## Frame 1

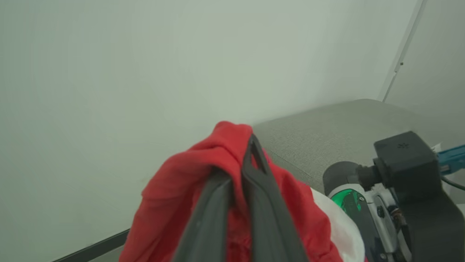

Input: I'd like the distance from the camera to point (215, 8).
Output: 54.1 cm
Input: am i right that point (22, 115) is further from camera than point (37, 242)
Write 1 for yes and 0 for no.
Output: 0
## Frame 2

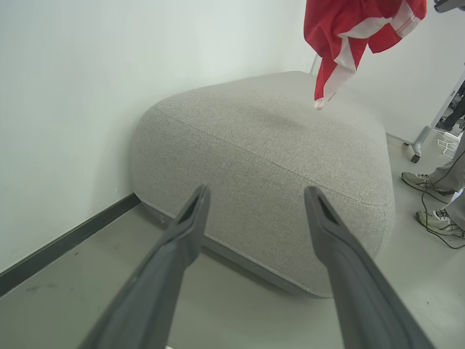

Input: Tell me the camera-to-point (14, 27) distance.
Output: 31.5 cm
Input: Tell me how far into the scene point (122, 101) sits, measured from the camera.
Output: 51.0 cm
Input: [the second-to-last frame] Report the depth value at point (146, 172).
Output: 61.8 cm
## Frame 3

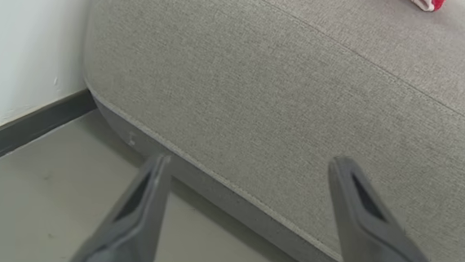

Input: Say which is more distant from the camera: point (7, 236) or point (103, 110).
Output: point (103, 110)
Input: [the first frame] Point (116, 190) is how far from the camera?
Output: 57.9 cm
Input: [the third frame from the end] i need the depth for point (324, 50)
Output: 92.0 cm
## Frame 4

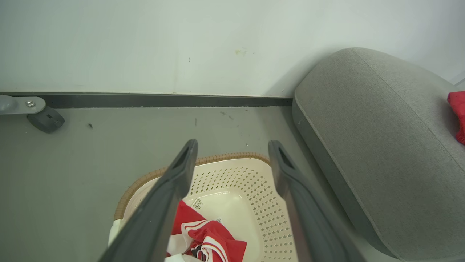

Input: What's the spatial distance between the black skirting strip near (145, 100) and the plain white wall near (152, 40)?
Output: 17.4 cm
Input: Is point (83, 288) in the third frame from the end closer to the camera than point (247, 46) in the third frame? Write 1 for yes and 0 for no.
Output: 0
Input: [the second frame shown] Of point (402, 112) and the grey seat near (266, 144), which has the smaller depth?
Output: the grey seat near (266, 144)
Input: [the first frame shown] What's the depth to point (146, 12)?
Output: 44.8 cm
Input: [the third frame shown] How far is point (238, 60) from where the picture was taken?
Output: 41.7 cm
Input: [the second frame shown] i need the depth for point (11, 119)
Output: 35.7 cm
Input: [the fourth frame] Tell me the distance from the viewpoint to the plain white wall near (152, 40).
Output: 36.0 cm
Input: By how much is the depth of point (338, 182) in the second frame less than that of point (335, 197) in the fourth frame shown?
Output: 18.0 cm
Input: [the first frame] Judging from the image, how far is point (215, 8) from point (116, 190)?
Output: 51.5 cm
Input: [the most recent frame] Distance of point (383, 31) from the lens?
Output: 53.0 cm
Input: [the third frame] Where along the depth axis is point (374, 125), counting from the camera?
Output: 38.3 cm
